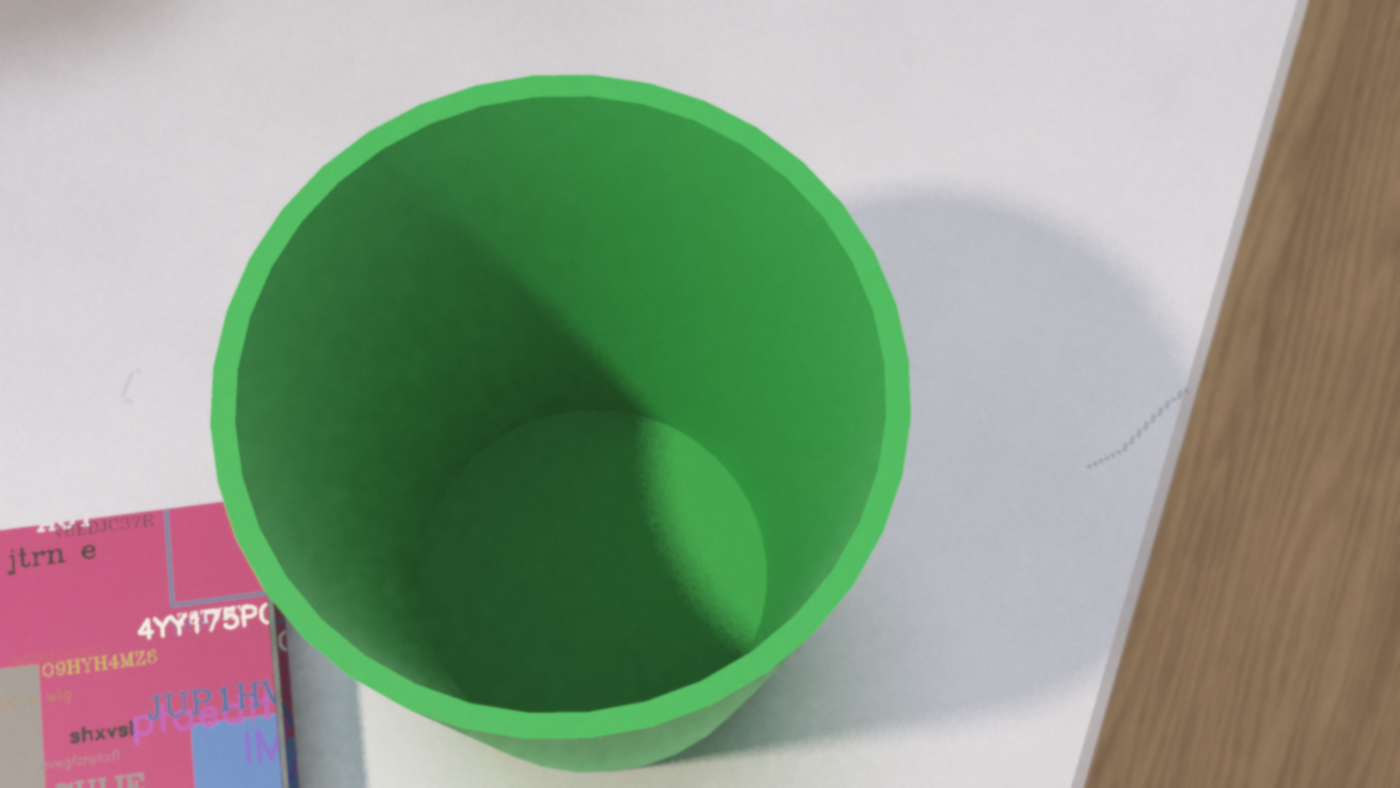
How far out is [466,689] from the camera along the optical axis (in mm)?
388

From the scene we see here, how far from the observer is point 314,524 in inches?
13.29

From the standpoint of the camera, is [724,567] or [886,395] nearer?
[886,395]

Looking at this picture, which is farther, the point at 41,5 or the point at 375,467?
the point at 41,5

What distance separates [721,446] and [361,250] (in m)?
0.081

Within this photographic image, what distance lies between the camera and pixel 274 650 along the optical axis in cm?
39.0

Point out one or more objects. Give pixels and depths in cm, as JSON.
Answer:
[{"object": "cup", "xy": [562, 414], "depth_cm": 40.2}]

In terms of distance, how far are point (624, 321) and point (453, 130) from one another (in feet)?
0.191

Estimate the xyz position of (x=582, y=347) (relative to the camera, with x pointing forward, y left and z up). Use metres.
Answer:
(0.383, 0.017, 0.007)

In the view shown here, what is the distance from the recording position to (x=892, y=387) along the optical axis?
31.1 cm

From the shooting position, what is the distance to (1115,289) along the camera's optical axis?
1.352ft

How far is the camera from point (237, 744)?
1.218 ft

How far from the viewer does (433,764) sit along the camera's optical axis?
389 millimetres

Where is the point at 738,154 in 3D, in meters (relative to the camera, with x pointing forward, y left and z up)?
(0.323, -0.005, 0.030)

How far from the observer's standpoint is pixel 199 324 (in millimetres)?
411

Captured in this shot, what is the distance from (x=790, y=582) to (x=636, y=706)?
0.233 ft

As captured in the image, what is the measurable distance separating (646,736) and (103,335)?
13.9 cm

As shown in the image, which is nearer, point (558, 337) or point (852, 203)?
point (558, 337)
